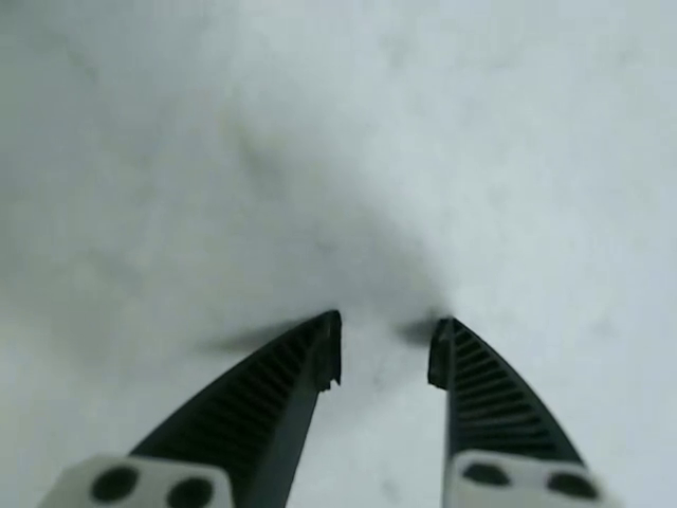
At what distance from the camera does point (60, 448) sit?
16.9 cm

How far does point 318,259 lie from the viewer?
14.4 cm

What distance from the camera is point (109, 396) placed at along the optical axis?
161 mm

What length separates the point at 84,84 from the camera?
12.3cm

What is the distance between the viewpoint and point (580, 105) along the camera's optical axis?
131 mm

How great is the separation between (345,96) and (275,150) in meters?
0.024

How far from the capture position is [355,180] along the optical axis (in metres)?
0.135

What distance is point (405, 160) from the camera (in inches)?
5.28

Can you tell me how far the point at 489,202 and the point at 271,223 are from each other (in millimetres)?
64

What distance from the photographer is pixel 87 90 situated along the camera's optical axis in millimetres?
124

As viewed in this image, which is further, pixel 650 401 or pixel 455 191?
pixel 650 401

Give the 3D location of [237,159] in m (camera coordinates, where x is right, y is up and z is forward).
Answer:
(-0.031, 0.026, 0.132)

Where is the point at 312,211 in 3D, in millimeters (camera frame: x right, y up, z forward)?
(-11, 13, 138)

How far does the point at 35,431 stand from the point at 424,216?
0.499 ft

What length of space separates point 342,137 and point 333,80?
0.048ft

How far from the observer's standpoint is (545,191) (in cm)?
14.0

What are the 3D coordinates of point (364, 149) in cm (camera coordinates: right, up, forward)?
(0.4, 2.9, 13.2)

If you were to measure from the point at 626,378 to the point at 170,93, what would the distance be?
0.566ft

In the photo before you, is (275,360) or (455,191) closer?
(275,360)

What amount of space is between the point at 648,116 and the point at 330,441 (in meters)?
0.146

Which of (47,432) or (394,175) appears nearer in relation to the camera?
(394,175)

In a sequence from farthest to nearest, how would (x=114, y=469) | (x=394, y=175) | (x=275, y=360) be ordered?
(x=394, y=175) > (x=275, y=360) > (x=114, y=469)

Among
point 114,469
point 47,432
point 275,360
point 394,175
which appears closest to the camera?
point 114,469
